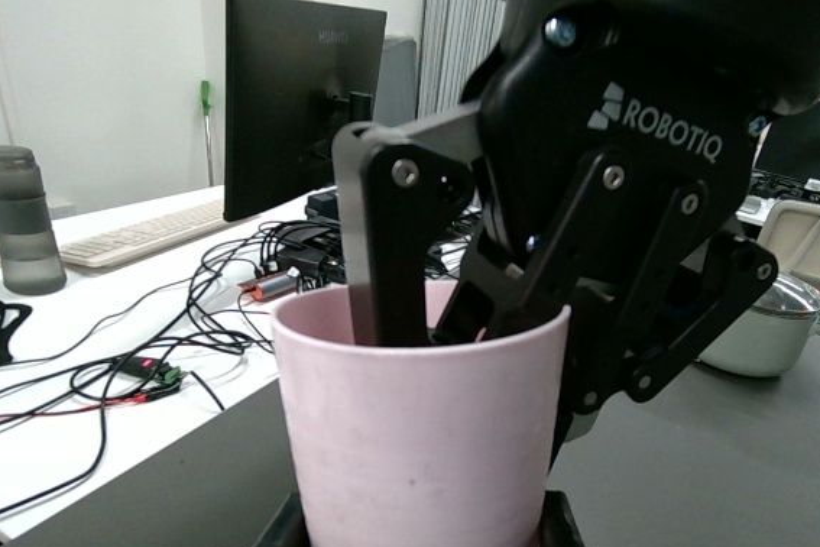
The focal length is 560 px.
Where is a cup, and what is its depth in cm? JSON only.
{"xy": [420, 446], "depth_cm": 10.2}
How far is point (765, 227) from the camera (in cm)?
193.4
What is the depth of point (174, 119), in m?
2.351
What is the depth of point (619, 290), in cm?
14.5
